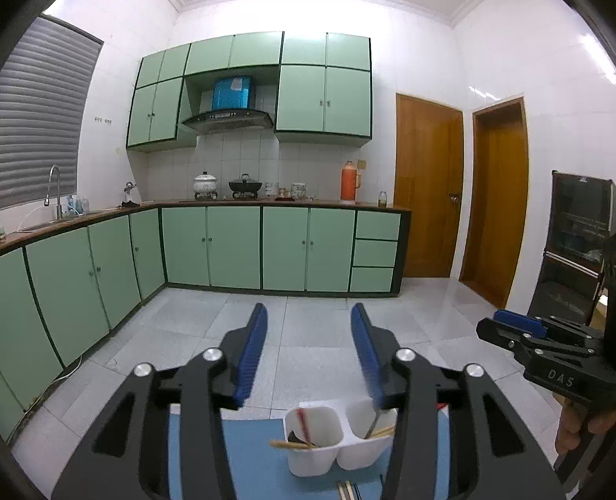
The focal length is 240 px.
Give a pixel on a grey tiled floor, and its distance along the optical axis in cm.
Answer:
(316, 332), 151.8 cm

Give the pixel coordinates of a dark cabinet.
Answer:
(578,245)

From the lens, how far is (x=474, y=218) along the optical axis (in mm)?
2262

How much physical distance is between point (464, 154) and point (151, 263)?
134.65 inches

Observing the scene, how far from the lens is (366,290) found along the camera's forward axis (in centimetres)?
201.3

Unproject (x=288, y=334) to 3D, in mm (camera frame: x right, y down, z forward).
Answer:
(-124, 539, 1484)

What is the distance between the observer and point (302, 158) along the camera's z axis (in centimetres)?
225.0

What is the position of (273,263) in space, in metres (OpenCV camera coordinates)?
(-0.277, 0.113, 1.950)

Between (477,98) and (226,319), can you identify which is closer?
(226,319)

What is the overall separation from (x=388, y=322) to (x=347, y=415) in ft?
4.92

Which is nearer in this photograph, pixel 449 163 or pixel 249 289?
pixel 249 289

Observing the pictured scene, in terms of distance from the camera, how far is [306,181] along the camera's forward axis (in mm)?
2306

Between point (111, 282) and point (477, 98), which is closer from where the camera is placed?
point (111, 282)

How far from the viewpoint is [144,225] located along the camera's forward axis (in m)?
1.59

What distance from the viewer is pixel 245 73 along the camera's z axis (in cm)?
173.0

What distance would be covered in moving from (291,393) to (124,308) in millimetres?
1287

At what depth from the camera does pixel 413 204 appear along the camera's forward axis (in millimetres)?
2384

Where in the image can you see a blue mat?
[253, 461]

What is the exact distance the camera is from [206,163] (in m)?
2.23

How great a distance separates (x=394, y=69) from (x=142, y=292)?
327.5 centimetres

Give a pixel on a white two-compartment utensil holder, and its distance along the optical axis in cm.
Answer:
(314, 459), 21.5 cm
